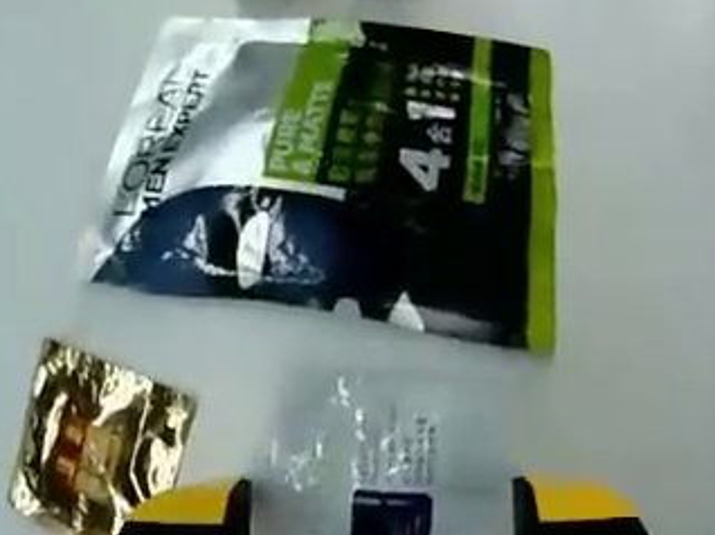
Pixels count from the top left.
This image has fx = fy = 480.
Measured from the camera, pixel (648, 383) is 12.7 cm away.
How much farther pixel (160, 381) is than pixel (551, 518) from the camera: 5.6 cm.
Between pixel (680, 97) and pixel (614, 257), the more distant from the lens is pixel (680, 97).
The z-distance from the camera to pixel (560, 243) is 14.2 cm.
